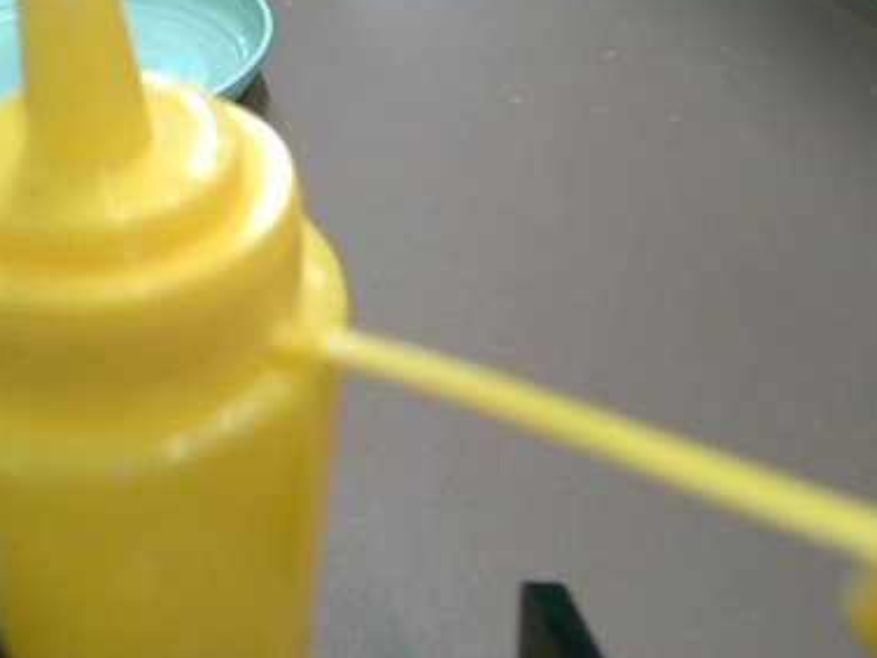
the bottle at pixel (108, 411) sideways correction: 0.009 m left.
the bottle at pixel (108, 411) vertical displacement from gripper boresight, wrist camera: 0.058 m up.
